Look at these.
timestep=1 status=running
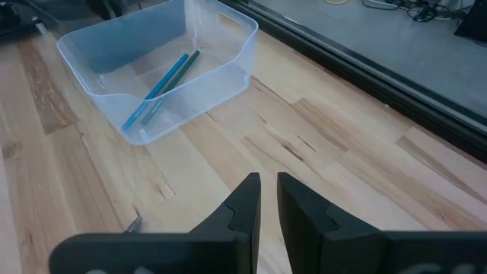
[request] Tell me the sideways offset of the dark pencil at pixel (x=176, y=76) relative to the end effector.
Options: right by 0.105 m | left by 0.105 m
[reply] left by 0.105 m
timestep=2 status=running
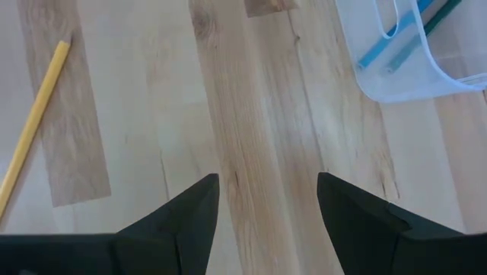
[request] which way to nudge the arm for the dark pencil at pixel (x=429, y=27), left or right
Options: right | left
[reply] right
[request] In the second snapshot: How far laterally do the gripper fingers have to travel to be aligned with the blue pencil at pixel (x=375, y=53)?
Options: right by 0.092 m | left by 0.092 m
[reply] right by 0.092 m
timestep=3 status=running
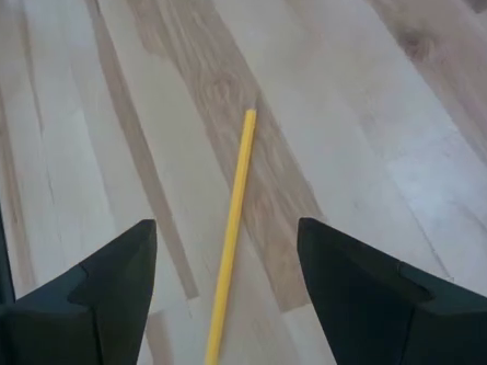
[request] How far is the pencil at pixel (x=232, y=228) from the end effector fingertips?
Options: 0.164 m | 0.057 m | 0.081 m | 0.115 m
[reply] 0.115 m
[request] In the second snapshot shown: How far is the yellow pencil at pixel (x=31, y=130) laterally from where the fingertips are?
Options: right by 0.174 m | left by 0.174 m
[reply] left by 0.174 m
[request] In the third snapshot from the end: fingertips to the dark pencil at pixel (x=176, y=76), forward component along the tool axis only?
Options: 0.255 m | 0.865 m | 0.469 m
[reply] 0.255 m
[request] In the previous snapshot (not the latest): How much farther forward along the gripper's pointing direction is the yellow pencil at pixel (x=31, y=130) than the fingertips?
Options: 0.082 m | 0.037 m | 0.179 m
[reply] 0.082 m
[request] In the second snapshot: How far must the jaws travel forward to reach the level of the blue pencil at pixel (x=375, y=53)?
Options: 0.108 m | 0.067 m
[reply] 0.108 m
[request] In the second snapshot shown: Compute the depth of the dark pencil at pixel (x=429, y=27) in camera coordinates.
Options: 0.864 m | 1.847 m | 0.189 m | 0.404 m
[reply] 0.189 m
